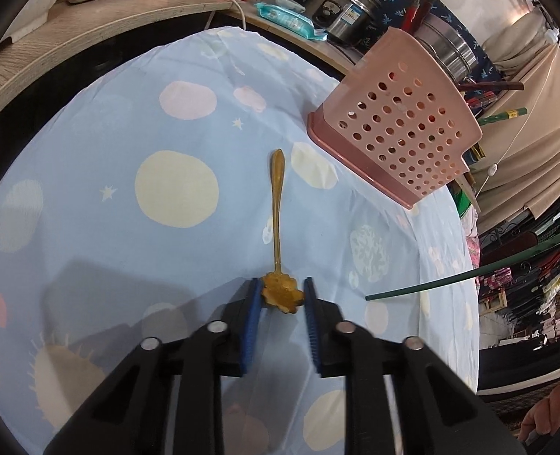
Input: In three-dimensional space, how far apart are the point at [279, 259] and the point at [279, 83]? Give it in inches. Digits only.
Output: 8.5
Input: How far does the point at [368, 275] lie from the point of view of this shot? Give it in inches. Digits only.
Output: 6.7
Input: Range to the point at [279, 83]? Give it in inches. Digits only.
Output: 9.2
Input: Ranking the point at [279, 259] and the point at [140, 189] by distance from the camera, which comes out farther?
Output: point at [279, 259]
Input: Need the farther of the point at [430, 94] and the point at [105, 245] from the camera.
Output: point at [430, 94]
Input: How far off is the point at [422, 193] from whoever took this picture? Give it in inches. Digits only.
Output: 9.9
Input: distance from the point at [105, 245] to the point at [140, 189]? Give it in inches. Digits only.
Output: 1.5
